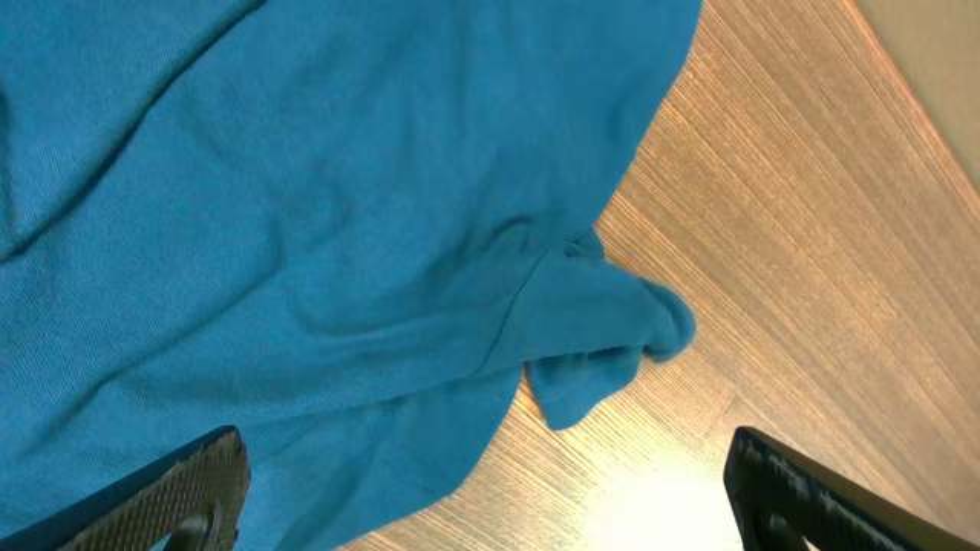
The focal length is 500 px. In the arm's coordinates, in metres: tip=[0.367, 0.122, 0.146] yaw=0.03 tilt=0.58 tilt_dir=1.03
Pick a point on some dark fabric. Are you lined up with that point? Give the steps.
Dark fabric: at (311, 175)
Going straight down, the gripper lands at: (390, 360)
Offset right in the picture: about -0.034 m
Offset up in the picture: about 0.079 m
Picture right, in the arm's axes = (cos(yaw), sin(yaw)) = (cos(0.03), sin(0.03)) = (1.000, 0.030)
Picture up, in the arm's axes = (-sin(yaw), cos(yaw)) = (-0.030, 1.000)
Move = offset right * picture right + offset up * picture up = -0.034 * (1.000, 0.030) + 0.079 * (-0.030, 1.000) = (-0.036, 0.078) m
Goal = tip + move = (0.367, 0.122) + (-0.036, 0.078) = (0.331, 0.200) m
Distance to move = sqrt((-0.036)^2 + 0.078^2) = 0.086 m
Lined up (within 0.02 m)? 0.086 >= 0.02, so no
